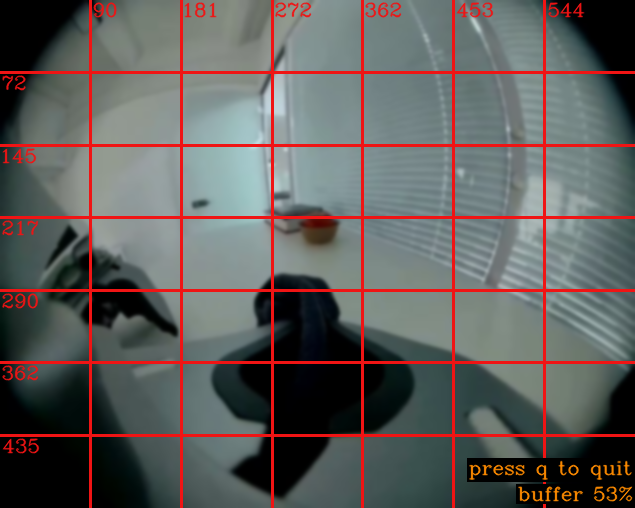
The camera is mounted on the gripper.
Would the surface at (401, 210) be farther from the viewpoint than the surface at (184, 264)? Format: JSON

{"value": true}

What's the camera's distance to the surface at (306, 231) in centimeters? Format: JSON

{"value_cm": 37.1}

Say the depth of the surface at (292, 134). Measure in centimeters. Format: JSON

{"value_cm": 87.1}

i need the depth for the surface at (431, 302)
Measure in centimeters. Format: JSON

{"value_cm": 17.9}

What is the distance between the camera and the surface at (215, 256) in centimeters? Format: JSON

{"value_cm": 34.2}

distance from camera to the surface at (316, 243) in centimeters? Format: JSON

{"value_cm": 39.1}

